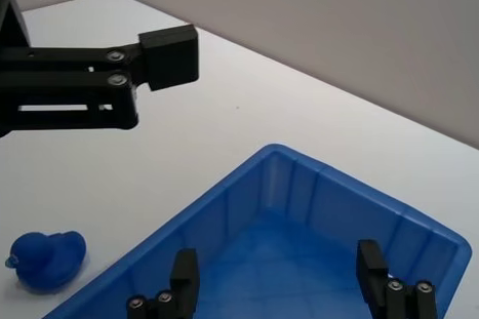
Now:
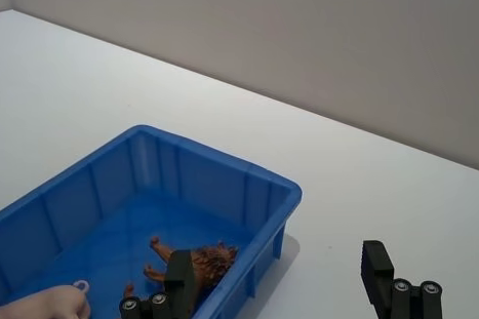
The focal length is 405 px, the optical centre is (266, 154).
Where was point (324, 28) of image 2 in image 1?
[470, 40]
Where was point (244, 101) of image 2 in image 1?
[360, 111]
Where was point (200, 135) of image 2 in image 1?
[317, 150]
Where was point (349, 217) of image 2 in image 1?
out of view
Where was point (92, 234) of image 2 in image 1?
[218, 261]
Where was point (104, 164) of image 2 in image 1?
[238, 188]
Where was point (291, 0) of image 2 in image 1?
[434, 5]
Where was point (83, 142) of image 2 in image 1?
[196, 146]
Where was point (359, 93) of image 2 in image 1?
out of view
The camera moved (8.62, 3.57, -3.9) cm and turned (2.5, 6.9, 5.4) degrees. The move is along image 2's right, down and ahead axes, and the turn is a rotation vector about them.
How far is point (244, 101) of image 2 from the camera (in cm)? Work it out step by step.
In image 1: (360, 111)
Lens distortion: small
Without the rotation = (360, 111) rotated by (-2.5, -6.9, -5.4) degrees = (306, 123)
Disparity in x = 306 − 244 = 62 px
Pixels from centre = 306 − 266 = 40 px
Depth = (focal length × move right − pixels from centre × move ahead) / disparity = (405 × 8.62 − 40 × (-3.9)) / 62 = (3491.1 − (-156)) / 62 = 3647.1 / 62 = 58.8 cm
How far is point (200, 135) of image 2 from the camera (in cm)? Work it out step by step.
In image 1: (317, 150)
Lens distortion: small
Without the rotation = (317, 150) rotated by (-2.5, -6.9, -5.4) degrees = (268, 165)
Disparity in x = 268 − 200 = 68 px
Pixels from centre = 268 − 266 = 2 px
Depth = (focal length × move right − pixels from centre × move ahead) / disparity = (405 × 8.62 − 2 × (-3.9)) / 68 = (3491.1 − (-7.8)) / 68 = 3498.9 / 68 = 51.5 cm
